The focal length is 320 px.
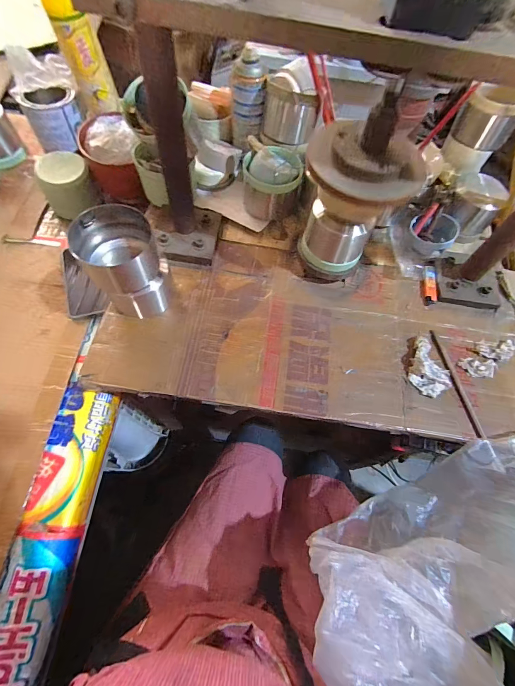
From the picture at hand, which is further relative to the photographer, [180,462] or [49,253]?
[180,462]

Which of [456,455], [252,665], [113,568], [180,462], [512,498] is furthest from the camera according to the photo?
[180,462]

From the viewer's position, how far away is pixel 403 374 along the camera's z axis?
0.517 meters

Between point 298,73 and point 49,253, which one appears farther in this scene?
point 49,253

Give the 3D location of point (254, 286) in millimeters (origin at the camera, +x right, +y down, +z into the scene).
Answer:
(-5, -99, 569)

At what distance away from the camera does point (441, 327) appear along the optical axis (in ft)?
1.811

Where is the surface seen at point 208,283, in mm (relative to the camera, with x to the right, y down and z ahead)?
(-85, -104, 564)

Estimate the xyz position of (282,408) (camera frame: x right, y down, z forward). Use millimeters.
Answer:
(38, 100, 481)

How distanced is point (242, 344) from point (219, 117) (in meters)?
0.443

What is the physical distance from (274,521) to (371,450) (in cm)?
55.9

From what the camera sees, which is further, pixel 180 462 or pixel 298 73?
pixel 180 462

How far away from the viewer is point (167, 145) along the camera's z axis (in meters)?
0.429

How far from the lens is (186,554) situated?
0.504 m

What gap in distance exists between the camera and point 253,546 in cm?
53.9

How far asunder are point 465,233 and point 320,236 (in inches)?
13.42

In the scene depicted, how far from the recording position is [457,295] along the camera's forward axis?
0.569m

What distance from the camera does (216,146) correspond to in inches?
24.72

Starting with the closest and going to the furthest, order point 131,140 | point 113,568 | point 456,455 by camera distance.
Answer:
point 456,455 → point 131,140 → point 113,568

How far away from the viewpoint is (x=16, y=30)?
90.3 centimetres

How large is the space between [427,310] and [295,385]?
0.929 feet

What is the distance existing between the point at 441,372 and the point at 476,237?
314 millimetres

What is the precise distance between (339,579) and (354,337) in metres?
0.344

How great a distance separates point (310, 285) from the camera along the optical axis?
0.574 metres
